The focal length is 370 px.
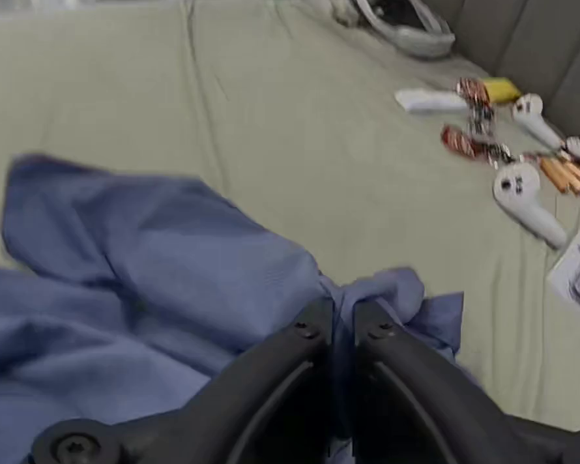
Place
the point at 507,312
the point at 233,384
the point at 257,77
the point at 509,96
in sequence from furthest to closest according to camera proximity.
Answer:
the point at 509,96 > the point at 257,77 > the point at 507,312 > the point at 233,384

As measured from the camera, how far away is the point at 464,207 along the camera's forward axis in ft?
1.40

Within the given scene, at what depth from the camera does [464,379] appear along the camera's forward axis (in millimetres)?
72

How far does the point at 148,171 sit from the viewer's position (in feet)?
1.25

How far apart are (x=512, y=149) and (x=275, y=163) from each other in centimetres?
40.6

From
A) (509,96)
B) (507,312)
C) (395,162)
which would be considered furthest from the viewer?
(509,96)

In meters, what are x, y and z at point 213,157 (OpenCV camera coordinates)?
(-0.088, -0.082, 0.411)

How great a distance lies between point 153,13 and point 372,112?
1.683 ft

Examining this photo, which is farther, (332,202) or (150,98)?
(150,98)

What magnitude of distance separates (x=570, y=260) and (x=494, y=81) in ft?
1.39

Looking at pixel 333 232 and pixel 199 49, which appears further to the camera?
pixel 199 49

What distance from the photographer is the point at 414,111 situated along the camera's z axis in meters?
0.55

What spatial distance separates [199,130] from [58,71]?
0.914 ft

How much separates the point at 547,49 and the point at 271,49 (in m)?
0.56

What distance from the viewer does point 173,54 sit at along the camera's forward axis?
1.805ft

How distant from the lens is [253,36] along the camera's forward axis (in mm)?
639

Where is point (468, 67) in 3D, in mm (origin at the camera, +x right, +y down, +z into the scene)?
(399, -360, 703)

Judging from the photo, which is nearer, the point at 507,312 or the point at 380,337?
the point at 380,337

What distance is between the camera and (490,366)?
0.966 feet

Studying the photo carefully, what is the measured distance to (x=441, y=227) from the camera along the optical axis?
398 millimetres

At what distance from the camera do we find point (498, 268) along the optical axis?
0.37 meters

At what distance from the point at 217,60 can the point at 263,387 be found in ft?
1.91

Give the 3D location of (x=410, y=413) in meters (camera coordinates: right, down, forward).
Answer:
(0.023, 0.040, 0.071)
